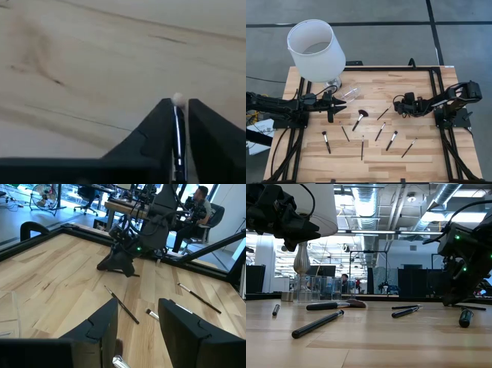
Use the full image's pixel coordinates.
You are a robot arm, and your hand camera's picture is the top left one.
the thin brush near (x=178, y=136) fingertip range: 14 millimetres.
